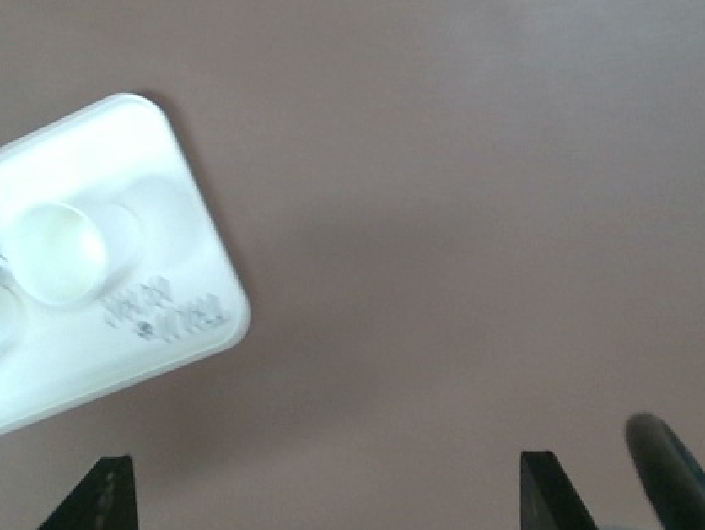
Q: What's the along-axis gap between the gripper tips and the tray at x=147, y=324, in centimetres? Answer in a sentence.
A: The axial distance from the jaws to the tray at x=147, y=324 is 38.4 cm.
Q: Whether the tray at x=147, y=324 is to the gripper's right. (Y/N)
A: N
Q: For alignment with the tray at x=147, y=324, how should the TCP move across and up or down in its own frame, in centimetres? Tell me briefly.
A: Shift 17.4 cm left and 6.9 cm down.
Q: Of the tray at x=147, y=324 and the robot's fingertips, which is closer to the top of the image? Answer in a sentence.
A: The tray at x=147, y=324 is nearer the top of the image than the robot's fingertips.
